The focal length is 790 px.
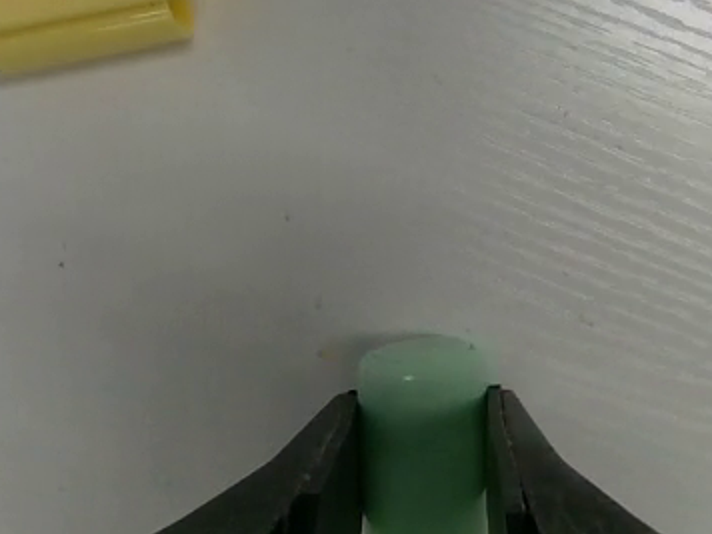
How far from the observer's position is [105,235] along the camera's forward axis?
6.08 inches

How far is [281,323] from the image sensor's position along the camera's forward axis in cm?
15.2

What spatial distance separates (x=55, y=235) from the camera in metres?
0.156

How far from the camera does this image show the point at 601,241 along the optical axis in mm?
142

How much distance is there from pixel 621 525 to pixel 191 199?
10.0cm

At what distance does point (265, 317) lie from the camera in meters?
0.152

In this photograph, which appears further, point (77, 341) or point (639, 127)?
point (77, 341)

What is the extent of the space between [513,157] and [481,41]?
21mm

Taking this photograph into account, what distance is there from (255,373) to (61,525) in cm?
5.2

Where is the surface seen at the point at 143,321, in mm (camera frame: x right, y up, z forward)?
(-40, -10, 156)

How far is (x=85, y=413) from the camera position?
0.160 m

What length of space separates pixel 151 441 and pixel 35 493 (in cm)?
2.7

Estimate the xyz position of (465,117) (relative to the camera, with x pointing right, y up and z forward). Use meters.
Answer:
(0.020, 0.027, 0.142)

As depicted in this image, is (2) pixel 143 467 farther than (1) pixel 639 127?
Yes

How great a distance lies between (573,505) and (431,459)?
0.172ft

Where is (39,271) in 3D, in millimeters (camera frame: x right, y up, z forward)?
(-59, -1, 157)

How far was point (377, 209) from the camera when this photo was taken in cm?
14.7

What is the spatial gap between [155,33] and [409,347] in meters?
0.070

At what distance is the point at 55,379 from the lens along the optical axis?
16.0 centimetres

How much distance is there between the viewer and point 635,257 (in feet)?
0.463
